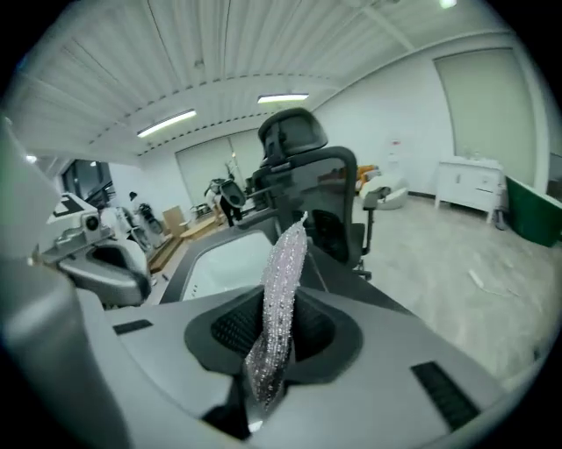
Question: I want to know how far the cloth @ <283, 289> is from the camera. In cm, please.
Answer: The camera is 8.0 cm from the cloth @ <283, 289>.

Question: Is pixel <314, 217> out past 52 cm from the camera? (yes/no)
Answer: Yes

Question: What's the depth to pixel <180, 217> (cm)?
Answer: 348.5 cm or so.

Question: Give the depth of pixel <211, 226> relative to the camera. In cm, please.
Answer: That's 246.4 cm.

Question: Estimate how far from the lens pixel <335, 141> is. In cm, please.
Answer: The camera is 327.0 cm from pixel <335, 141>.

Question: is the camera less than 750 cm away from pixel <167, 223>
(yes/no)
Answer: Yes

